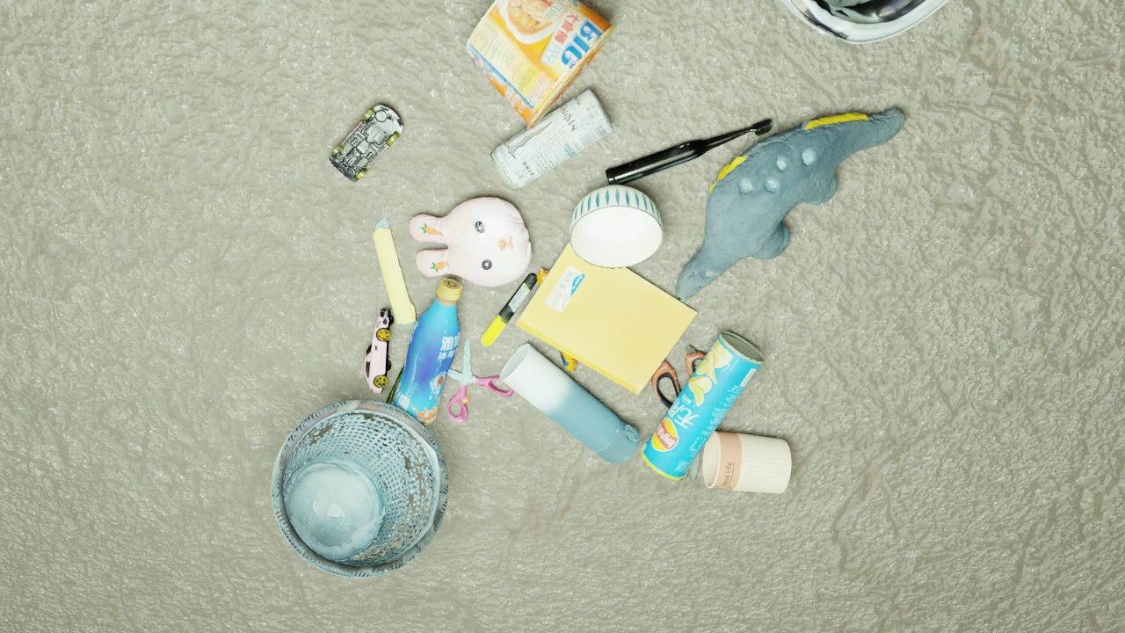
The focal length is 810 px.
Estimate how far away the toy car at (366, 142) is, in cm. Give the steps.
Edges: (395, 110), (339, 171)
Actual span across the view: about 10.3 cm
Span in the image = sqrt((395 - 339)^2 + (171 - 110)^2) = 83 px
Distance = focal length * actual span / span in the image = 810 * 10.3 / 83 = 100.5 cm
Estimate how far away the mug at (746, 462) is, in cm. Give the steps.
Edges: (701, 458), (791, 467)
Actual span across the view: about 13.2 cm
Span in the image = sqrt((791 - 701)^2 + (467 - 458)^2) = 90 px
Distance = focal length * actual span / span in the image = 810 * 13.2 / 90 = 118.8 cm
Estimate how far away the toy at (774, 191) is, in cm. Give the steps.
Edges: (857, 112), (677, 298)
Actual span across the view: about 32.2 cm
Span in the image = sqrt((857 - 677)^2 + (298 - 112)^2) = 259 px
Distance = focal length * actual span / span in the image = 810 * 32.2 / 259 = 100.7 cm
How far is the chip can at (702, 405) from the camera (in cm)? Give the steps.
Edges: (746, 338), (655, 471)
Actual span across the view: about 22.1 cm
Span in the image = sqrt((746 - 655)^2 + (471 - 338)^2) = 161 px
Distance = focal length * actual span / span in the image = 810 * 22.1 / 161 = 111.2 cm
